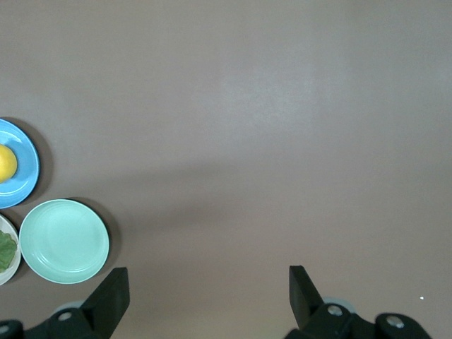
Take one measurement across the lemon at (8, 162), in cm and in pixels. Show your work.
True size ≈ 6.3 cm
Opposite edges: (8, 148), (8, 179)
Apparent size = 179 - 148 = 31 px
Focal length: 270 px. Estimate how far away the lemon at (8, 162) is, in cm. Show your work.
Depth = focal length · true size / apparent size = 270 · 6.3 / 31 = 54.9 cm
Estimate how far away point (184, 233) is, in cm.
61.8
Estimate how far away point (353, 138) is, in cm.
59.1
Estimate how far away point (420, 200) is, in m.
0.610
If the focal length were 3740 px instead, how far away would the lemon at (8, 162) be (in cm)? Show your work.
Depth = focal length · true size / apparent size = 3740 · 6.3 / 31 = 760.1 cm
